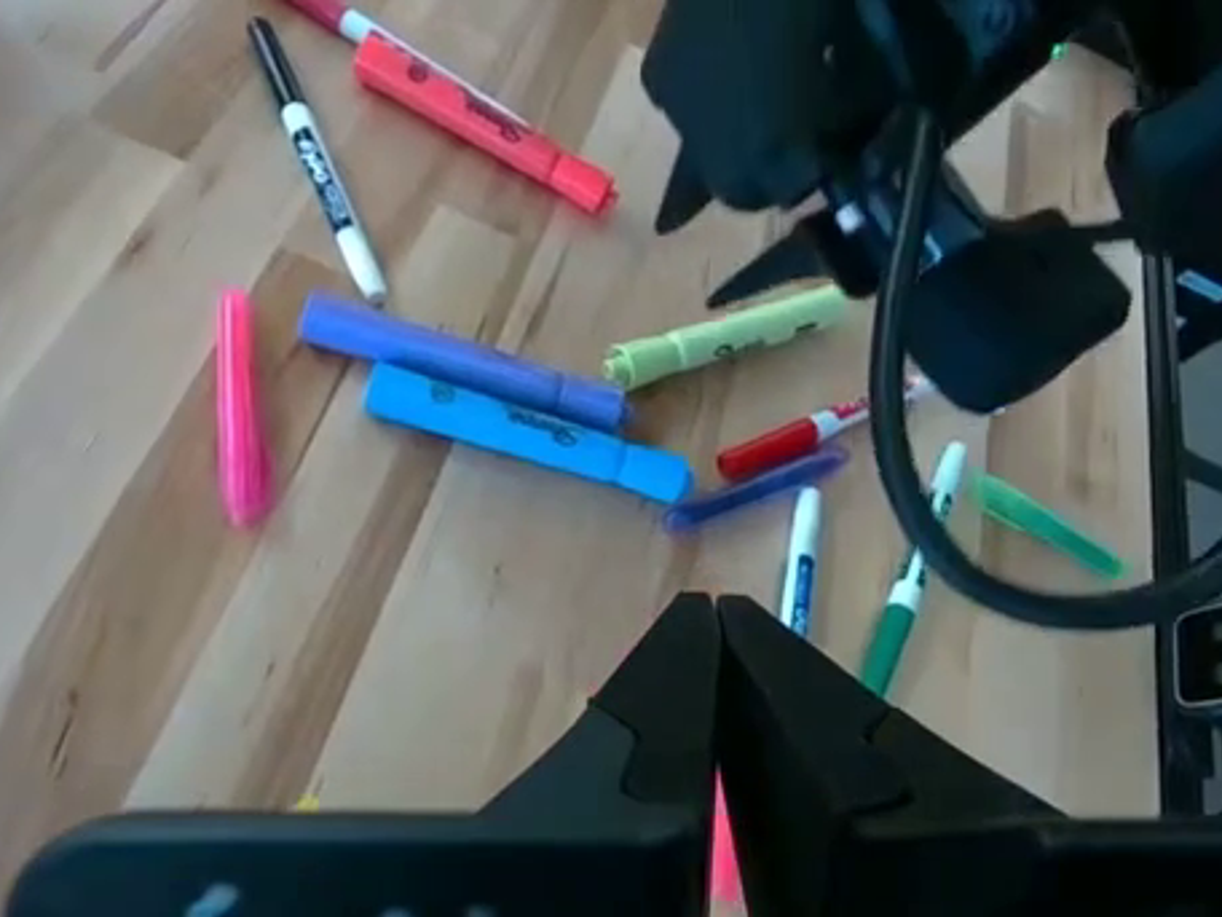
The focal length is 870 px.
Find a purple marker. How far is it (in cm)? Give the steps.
Position in the image: (347, 325)
Edges: (304, 314), (628, 410)
Apparent span = √((628 - 304)² + (410 - 314)²) = 338 px
True span ≈ 11.9 cm
Distance = focal length × true span / apparent span = 870 × 11.9 / 338 = 30.6 cm
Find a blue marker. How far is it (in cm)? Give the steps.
Position in the image: (435, 406)
Edges: (367, 386), (691, 483)
Apparent span = √((691 - 367)² + (483 - 386)²) = 338 px
True span ≈ 11.9 cm
Distance = focal length × true span / apparent span = 870 × 11.9 / 338 = 30.6 cm
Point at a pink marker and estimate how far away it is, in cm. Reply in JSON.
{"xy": [245, 467], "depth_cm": 27.8}
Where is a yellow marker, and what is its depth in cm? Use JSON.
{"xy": [762, 325], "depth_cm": 36.6}
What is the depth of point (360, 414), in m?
0.31
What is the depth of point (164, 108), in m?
0.33
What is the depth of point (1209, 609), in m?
0.37
